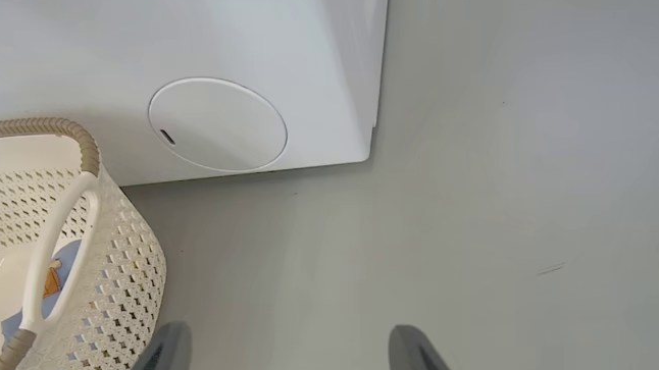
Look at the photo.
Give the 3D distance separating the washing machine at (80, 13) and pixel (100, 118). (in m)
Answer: Somewhere around 0.106 metres.
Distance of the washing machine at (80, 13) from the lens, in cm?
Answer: Looks like 31.6 centimetres.
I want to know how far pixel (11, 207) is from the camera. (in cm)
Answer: The camera is 47.6 centimetres from pixel (11, 207).
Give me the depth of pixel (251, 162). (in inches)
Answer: Roughly 17.4 inches from the viewpoint.
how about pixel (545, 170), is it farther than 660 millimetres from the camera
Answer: no
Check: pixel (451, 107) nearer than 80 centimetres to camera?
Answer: yes
